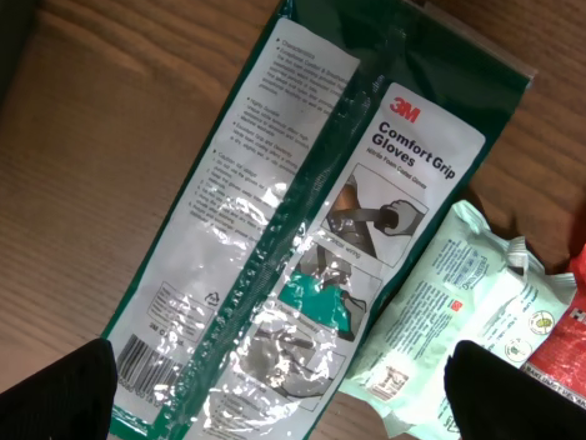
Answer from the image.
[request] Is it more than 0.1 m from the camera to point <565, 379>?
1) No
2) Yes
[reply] 2
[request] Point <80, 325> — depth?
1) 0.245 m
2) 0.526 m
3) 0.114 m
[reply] 1
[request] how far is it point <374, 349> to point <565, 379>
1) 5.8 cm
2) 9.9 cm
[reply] 2
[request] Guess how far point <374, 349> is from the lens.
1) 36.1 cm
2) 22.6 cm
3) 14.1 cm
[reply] 2
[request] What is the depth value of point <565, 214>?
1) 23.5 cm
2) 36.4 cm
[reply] 1
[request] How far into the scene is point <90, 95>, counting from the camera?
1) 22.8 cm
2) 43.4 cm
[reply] 1
